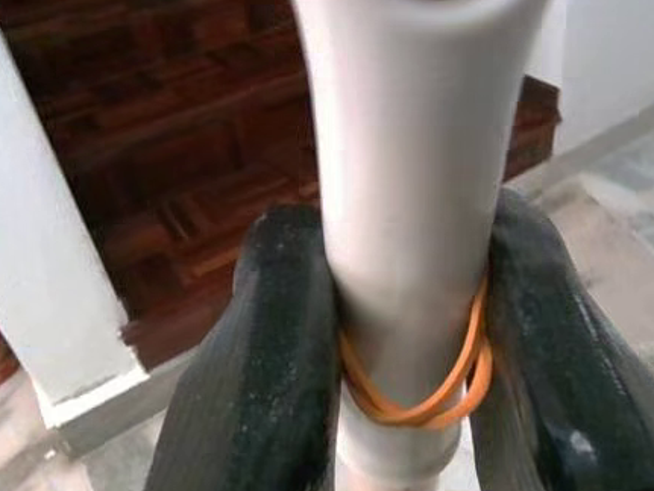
Input: Which is farther from the spot the photo was taken from, the point at (9,99) or the point at (23,484)?
Output: the point at (23,484)
Input: What's the spatial distance between the point at (9,99) and the point at (369,273)? Report lengths in cm.
Output: about 70.1 centimeters
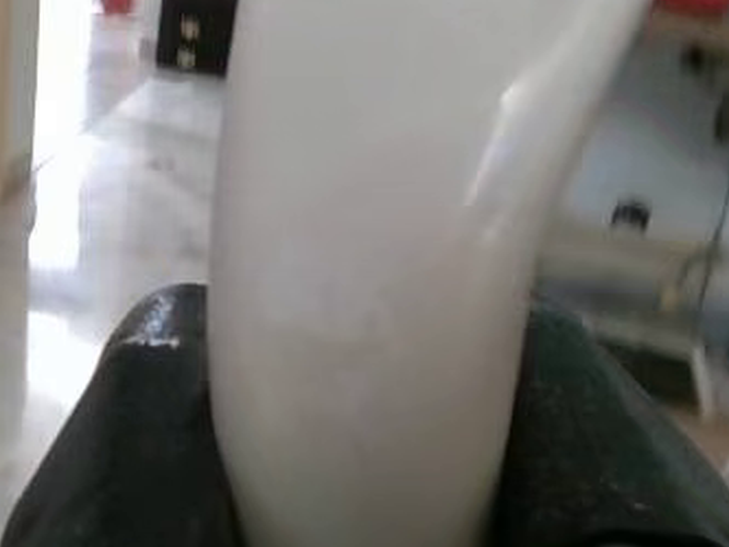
Input: What's the spatial distance between the point at (482,454) and the point at (252,475)? Report lengths in cm.
Output: about 1.6 centimeters
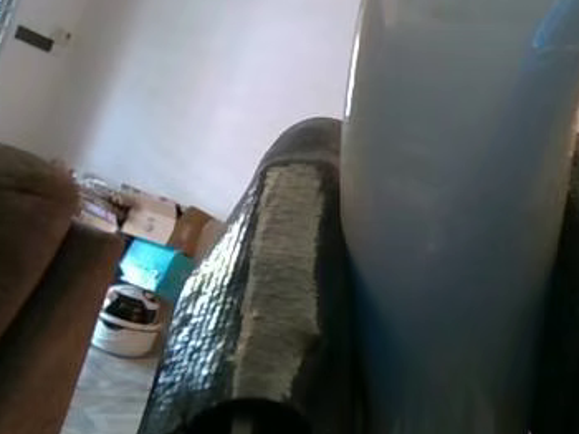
Input: What's the spatial distance between the point at (416,332) and the point at (414,209)? Report lengths in cm.
Output: about 1.2 centimeters
